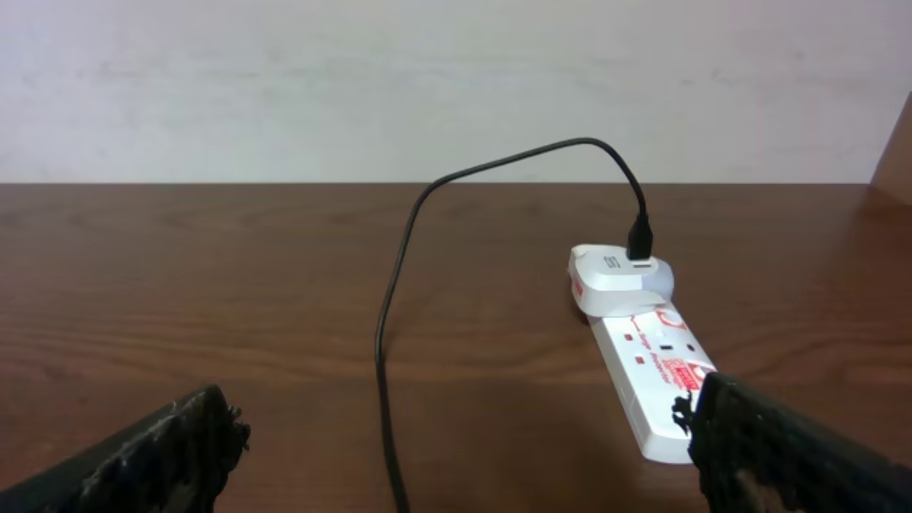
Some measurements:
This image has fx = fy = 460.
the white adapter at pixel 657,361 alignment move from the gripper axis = right: 13 centimeters / down: 12 centimeters
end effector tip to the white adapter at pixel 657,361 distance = 25 centimeters
